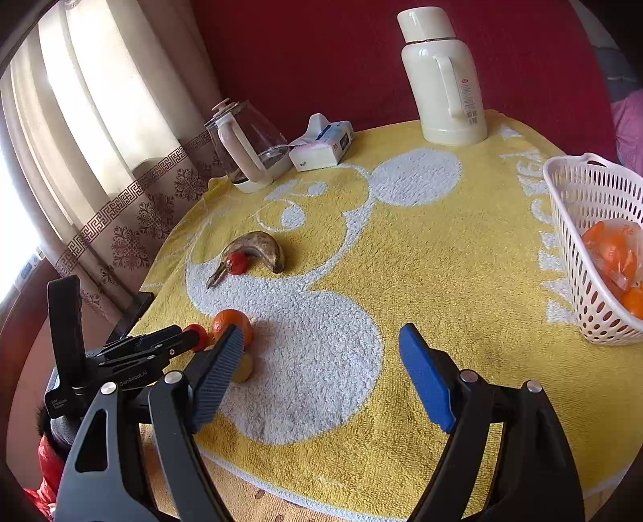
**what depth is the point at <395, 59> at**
24.4 in

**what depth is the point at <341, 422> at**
5.4 in

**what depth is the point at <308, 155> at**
16.7 in

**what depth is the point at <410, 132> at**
16.0 in

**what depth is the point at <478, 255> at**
7.1 in

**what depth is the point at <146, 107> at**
22.6 in

